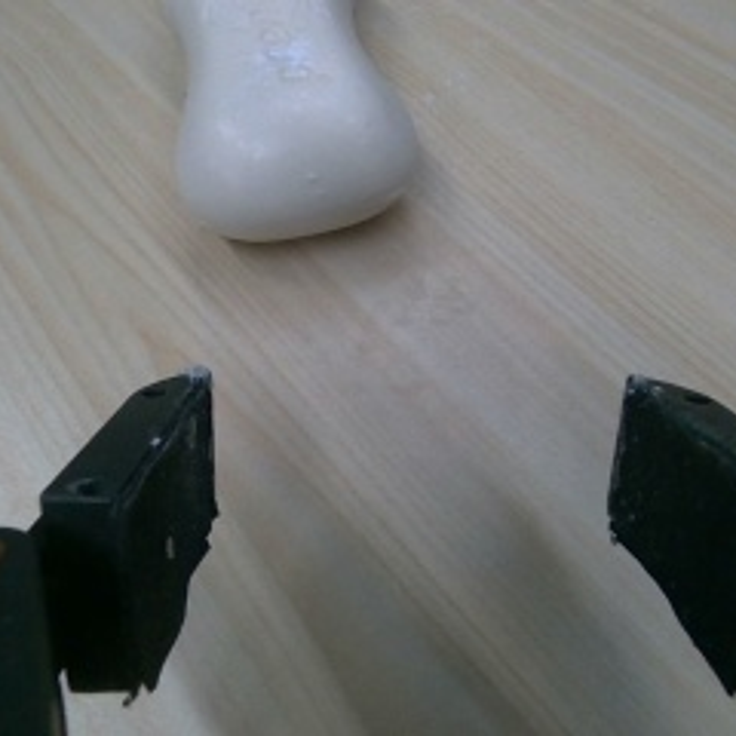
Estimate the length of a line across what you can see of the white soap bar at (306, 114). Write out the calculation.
True size ≈ 4.7 cm
Opposite edges: (181, 123), (404, 108)
Size in pixels = √((404 - 181)² + (123 - 108)²) = 224 px
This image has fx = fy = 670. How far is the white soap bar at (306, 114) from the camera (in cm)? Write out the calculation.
Distance from the camera = focal length × true size / size in pixels = 670 × 4.7 / 224 = 14.1 cm
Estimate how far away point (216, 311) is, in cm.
15.0
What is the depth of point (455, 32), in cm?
18.3
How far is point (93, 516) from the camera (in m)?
0.065
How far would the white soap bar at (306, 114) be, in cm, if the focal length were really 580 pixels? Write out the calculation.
Distance from the camera = focal length × true size / size in pixels = 580 × 4.7 / 224 = 12.2 cm
